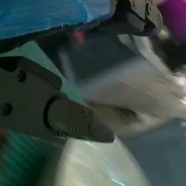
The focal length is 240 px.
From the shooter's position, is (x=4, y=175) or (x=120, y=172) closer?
(x=4, y=175)

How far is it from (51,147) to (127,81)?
1.777 m

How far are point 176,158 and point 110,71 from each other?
971 mm

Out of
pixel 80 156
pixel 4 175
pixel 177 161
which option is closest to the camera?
pixel 4 175

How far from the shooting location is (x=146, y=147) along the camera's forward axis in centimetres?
121.8

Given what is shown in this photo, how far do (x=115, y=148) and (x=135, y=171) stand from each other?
55mm

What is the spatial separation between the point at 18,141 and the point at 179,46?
6.721 feet

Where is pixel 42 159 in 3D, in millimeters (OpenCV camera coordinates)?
(-64, 85, 328)

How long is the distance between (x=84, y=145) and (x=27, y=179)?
0.400 ft

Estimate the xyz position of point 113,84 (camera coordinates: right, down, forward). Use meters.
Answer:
(0.176, -0.075, 2.064)

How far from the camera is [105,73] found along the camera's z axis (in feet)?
6.400

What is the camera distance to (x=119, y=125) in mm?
2582

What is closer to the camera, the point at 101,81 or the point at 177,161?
the point at 177,161

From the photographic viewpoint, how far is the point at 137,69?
1912mm

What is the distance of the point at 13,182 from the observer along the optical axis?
0.274 meters

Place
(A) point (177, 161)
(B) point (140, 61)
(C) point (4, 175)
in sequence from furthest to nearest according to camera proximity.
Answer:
(B) point (140, 61)
(A) point (177, 161)
(C) point (4, 175)

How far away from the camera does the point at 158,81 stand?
2310 mm

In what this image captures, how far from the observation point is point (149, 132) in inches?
47.61

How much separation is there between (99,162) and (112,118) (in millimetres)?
2095

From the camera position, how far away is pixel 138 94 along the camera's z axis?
2.494m

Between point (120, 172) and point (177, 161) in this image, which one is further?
point (177, 161)

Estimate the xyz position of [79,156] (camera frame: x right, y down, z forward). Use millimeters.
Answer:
(-20, 97, 389)

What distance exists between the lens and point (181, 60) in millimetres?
2104
